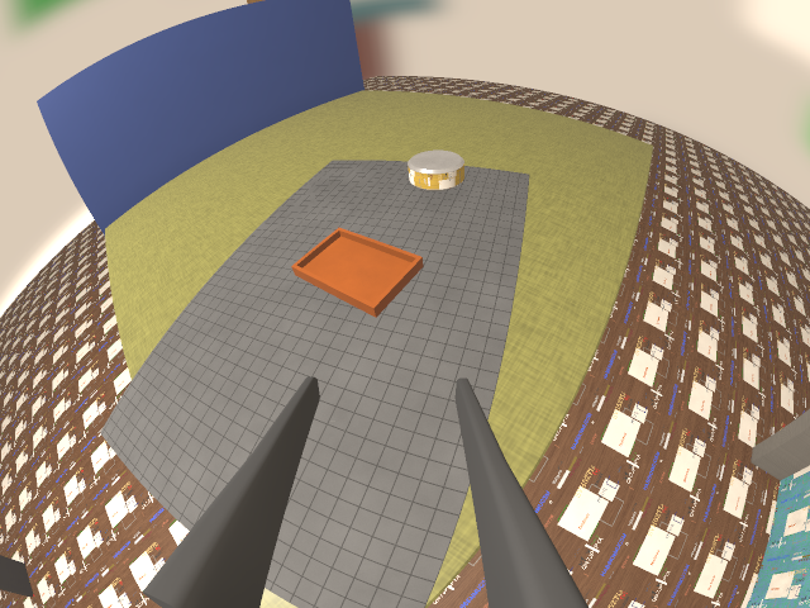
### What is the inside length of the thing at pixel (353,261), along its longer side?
Around 0.113 meters

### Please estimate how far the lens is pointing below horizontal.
Around 48°

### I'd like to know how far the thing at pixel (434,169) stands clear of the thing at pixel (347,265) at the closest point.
Around 0.140 meters

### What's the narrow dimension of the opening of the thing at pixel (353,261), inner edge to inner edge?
Around 0.071 meters

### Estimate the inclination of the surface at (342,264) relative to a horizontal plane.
Around 0°

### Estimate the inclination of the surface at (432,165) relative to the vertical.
Around 88°

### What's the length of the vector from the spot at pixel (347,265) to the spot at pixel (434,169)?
Around 0.195 meters

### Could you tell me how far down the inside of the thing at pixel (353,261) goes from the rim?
Around 0.009 meters

